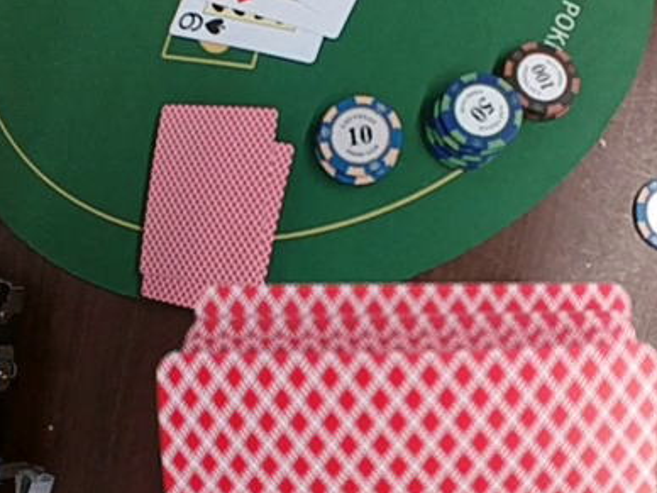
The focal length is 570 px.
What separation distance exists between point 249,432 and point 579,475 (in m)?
0.04

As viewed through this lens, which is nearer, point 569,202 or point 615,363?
point 615,363

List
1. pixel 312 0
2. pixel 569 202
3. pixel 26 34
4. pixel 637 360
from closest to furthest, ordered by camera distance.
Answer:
pixel 637 360, pixel 569 202, pixel 312 0, pixel 26 34

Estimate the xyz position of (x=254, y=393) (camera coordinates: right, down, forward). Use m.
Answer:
(-0.009, 0.017, 0.066)

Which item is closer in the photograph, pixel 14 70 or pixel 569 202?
pixel 569 202

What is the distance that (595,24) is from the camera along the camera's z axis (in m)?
0.28

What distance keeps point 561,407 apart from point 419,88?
0.24 metres

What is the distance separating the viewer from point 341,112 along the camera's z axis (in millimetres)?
273

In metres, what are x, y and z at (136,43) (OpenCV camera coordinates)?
(-0.113, -0.116, 0.304)

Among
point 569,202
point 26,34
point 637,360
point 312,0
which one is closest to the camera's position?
point 637,360

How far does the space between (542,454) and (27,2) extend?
38.7 cm

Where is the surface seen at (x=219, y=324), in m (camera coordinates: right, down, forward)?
(-0.015, 0.011, 0.079)

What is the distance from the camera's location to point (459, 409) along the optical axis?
0.205ft

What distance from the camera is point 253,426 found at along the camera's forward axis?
0.07 m

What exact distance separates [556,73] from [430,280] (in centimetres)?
12.5

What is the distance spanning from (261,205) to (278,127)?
0.144 feet

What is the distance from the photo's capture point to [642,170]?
0.884ft

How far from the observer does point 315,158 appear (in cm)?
28.6

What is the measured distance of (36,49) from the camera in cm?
31.3

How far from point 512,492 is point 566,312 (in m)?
0.03

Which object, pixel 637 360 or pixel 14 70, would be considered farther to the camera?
pixel 14 70

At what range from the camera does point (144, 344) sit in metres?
0.29

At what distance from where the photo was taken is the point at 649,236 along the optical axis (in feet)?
0.87
